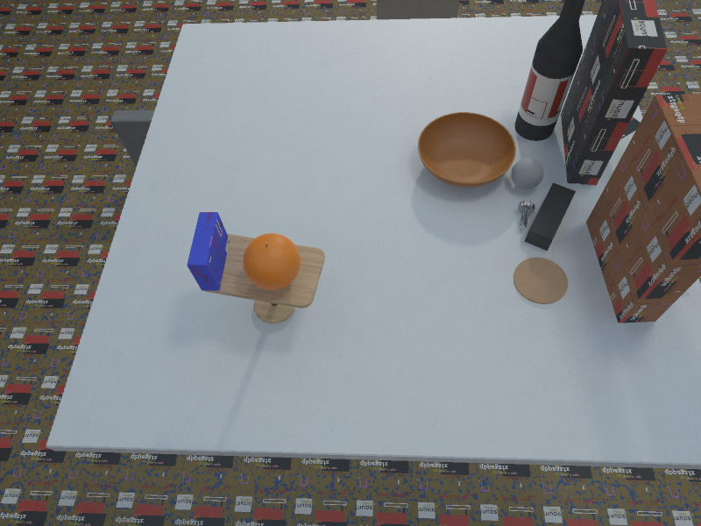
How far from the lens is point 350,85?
1176 mm

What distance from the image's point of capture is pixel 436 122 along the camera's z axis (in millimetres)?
1046

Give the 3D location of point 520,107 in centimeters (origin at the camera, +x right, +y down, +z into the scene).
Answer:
(32.9, -30.0, 103.9)

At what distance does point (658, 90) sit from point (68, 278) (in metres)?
2.46

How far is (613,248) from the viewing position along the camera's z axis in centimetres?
85.5

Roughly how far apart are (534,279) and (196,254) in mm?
543

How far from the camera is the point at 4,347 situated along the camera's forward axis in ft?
5.87

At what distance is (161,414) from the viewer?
2.664 ft

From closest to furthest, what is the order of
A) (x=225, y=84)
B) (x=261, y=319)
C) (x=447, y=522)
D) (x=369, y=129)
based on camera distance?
1. (x=261, y=319)
2. (x=369, y=129)
3. (x=225, y=84)
4. (x=447, y=522)

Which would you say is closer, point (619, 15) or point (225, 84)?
point (619, 15)

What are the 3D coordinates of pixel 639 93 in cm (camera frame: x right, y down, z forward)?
(43.8, -25.7, 81.7)

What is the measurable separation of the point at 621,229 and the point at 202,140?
2.622ft

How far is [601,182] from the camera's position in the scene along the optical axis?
100.2 centimetres

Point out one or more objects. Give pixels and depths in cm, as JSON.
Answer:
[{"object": "bolt", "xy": [525, 211], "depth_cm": 95.2}, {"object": "box", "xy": [208, 252], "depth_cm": 73.1}, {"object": "ball", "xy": [527, 174], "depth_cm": 95.9}]

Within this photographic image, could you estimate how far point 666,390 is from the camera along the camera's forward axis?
793 mm

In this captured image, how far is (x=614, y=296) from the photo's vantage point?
0.86 metres

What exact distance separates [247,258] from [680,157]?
0.56m

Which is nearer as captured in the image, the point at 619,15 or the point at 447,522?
the point at 619,15
